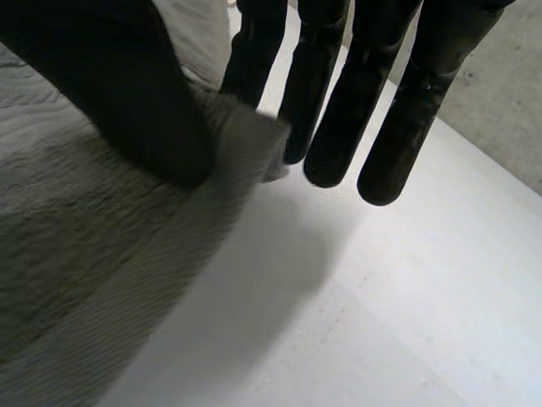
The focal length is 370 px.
[request] What's the range from the camera to the surface at (365, 226), in centimetres? Tell me briefly.
[reply] The surface at (365, 226) sits about 19.8 cm away.
[request] The surface at (426, 102) and the surface at (541, 75): which of them is farther from the lens? Tell me briefly.
[reply] Farther: the surface at (541, 75)
[request] how much deeper in the frame is the surface at (489, 110) than the surface at (342, 382)
In centimetres, please. Tell me briefly.
[reply] 45.2 cm more distance.
[request] Tell me the distance from the viewpoint to the surface at (270, 211). In centimetres, please. Tell me briefly.
[reply] Maybe 16.5 cm.
